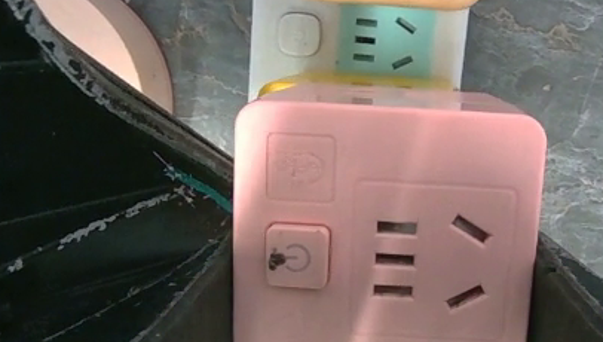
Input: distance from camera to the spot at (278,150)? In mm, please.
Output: 124 millimeters.
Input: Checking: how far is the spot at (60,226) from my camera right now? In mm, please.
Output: 146 millimeters.
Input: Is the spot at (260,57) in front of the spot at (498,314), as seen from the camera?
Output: No.
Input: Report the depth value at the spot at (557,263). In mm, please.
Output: 114 millimeters.
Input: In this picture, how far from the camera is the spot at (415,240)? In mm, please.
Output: 121 millimeters.
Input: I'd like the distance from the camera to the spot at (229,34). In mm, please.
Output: 271 millimeters.
